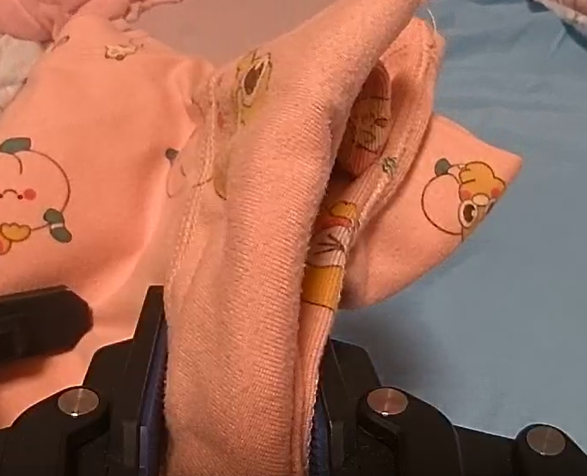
- Could you tell me how far apart point [460, 78] and point [319, 437] really are? Report lengths in cm. Format: JSON
- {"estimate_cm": 47.6}
- Point [319, 437] — depth? Report lengths in cm. Format: JSON
- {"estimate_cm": 8.2}
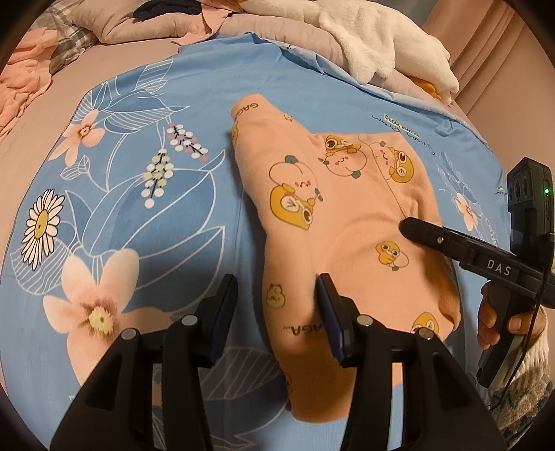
- Could you tell me how far apart point [125, 295] and point [192, 295] really are? Report lengths in cm. Format: JSON
- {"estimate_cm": 4.6}
- Point [436, 341] — depth? Report lengths in cm. Format: JSON
- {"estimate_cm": 5.8}
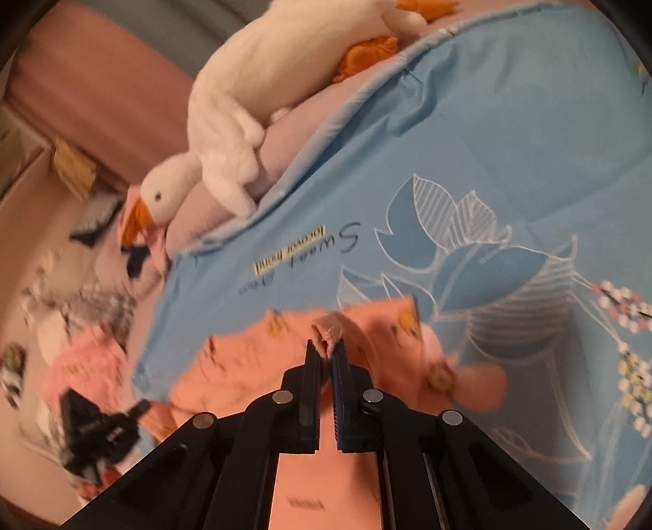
- Could you tell me how far apart point [237, 267] and point [247, 434] really are? Report lengths in cm. Format: JSON
- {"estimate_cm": 30.6}
- Point [469, 330] — depth? Report lengths in cm. Format: JSON
- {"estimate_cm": 13.4}
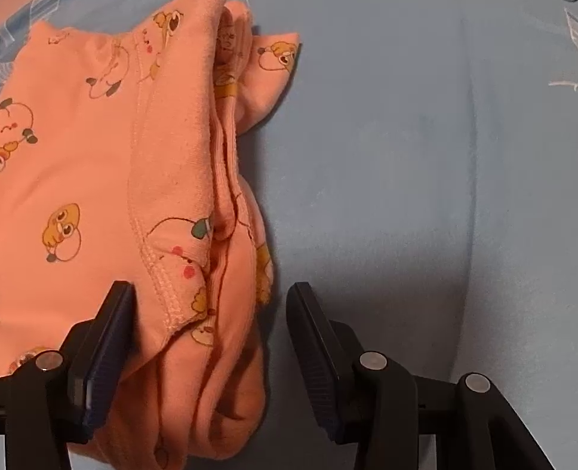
- Could you tell me how far apart point [291, 184] and point [381, 95] really are? Report lengths in cm. Format: JSON
- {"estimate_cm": 6.5}
- Point [50, 256] — depth? Report lengths in cm. Format: JSON
- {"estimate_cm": 12.3}
